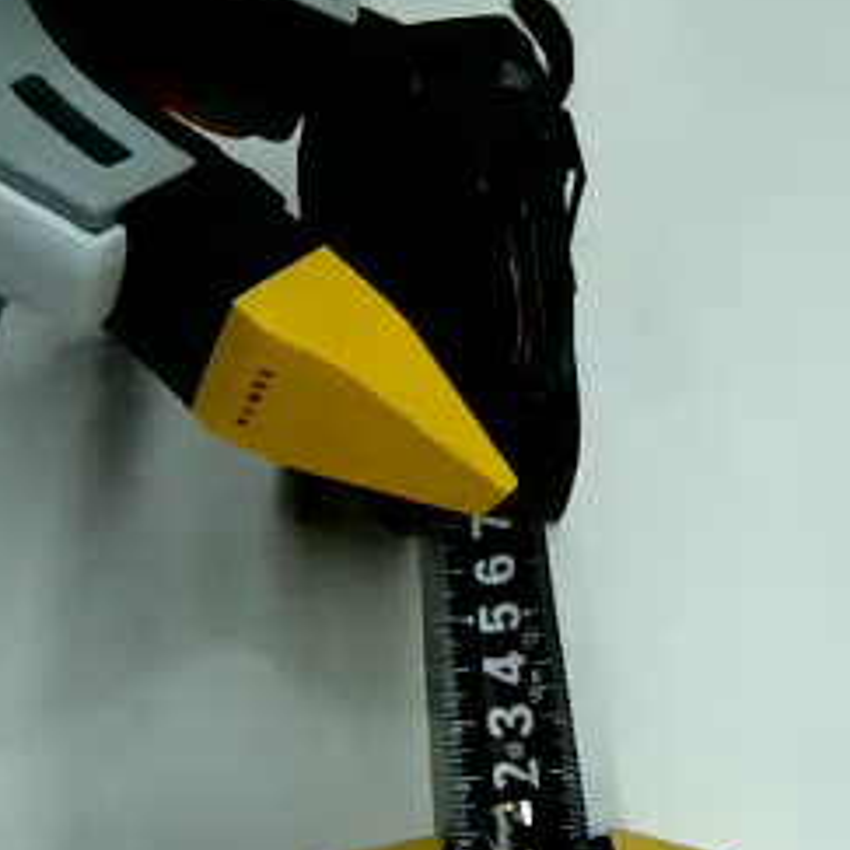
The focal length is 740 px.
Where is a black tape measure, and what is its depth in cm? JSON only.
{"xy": [512, 806], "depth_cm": 10.7}
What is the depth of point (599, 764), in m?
0.132
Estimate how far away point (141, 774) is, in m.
0.134
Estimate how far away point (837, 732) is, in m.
0.130
